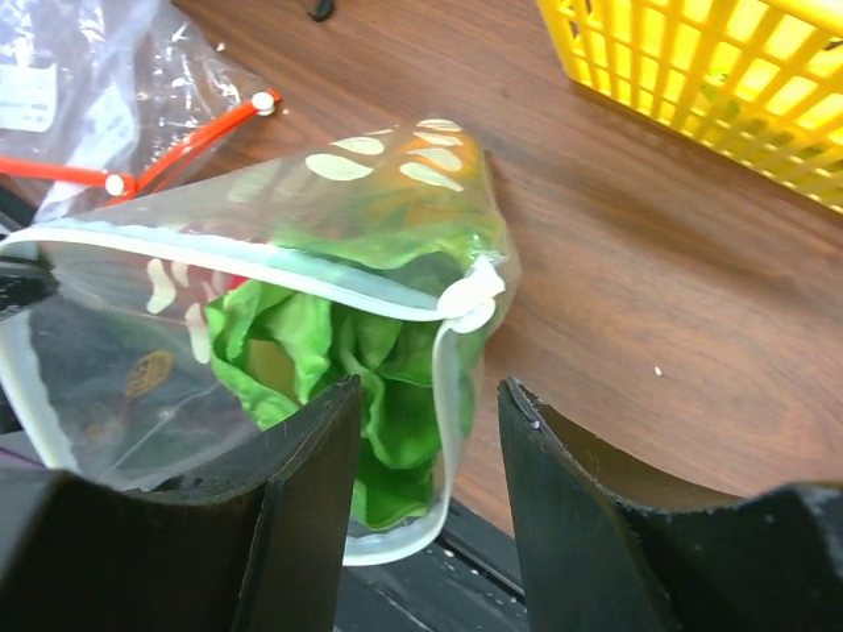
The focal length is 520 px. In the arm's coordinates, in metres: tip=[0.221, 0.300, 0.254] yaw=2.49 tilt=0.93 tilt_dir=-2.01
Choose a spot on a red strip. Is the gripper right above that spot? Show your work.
Red strip: pixel (198, 138)
Spot straight below the gripper: (447, 379)
Gap right in the picture ≈ -0.245 m
Gap up in the picture ≈ 0.171 m
Picture right, in the arm's axes = (cos(yaw), sin(yaw)) = (cos(2.49), sin(2.49)) = (-0.795, 0.606)
Picture up, in the arm's axes = (-sin(yaw), cos(yaw)) = (-0.606, -0.795)
Move = gap right * picture right + gap up * picture up = -0.245 * (-0.795, 0.606) + 0.171 * (-0.606, -0.795) = (0.091, -0.284) m
New position = tip + move = (0.221, 0.300) + (0.091, -0.284) = (0.312, 0.016) m
Length of the move = sqrt(0.091^2 + (-0.284)^2) = 0.298 m
Lined up (within 0.02 m)? 0.298 >= 0.02, so no
